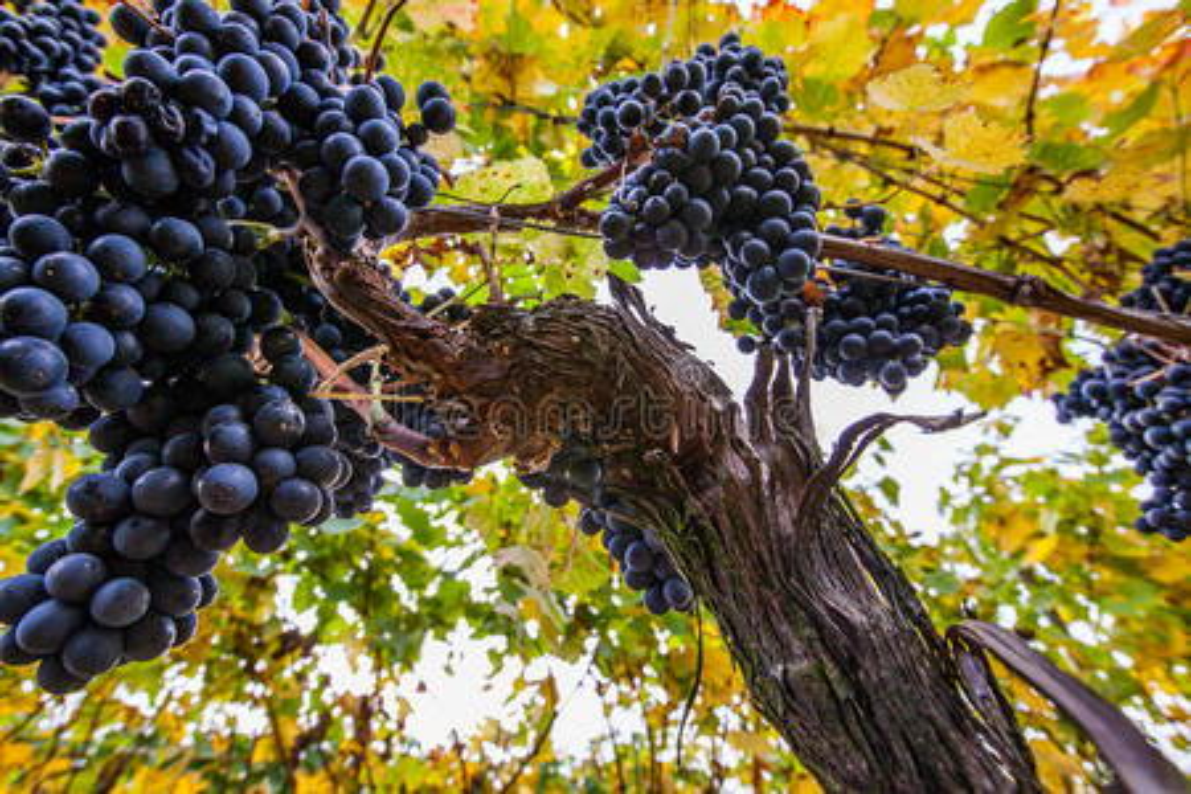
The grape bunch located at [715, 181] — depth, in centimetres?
42.0
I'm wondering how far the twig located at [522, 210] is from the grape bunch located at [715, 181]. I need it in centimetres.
12.7
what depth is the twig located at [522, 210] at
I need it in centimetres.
45.8
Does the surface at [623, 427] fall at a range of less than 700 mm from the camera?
Yes
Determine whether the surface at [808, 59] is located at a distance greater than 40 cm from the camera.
Yes
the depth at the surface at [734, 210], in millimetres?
427
